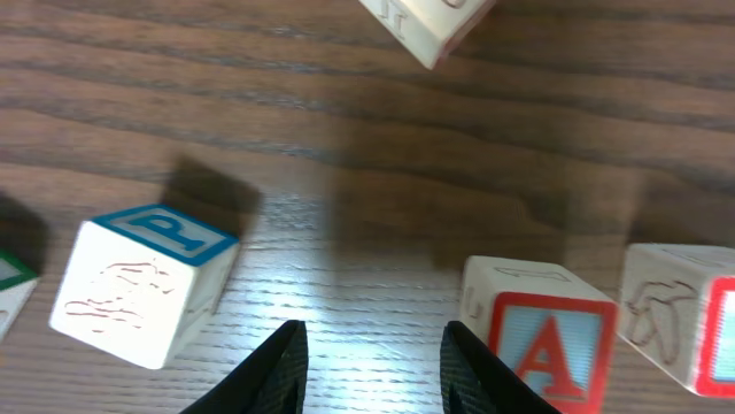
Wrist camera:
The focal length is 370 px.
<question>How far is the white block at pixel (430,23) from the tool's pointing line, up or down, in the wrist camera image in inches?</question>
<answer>up by 2.9</answer>
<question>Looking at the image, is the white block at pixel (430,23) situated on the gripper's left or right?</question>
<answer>right</answer>
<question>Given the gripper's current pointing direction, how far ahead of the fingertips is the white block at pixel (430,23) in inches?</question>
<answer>0.6</answer>
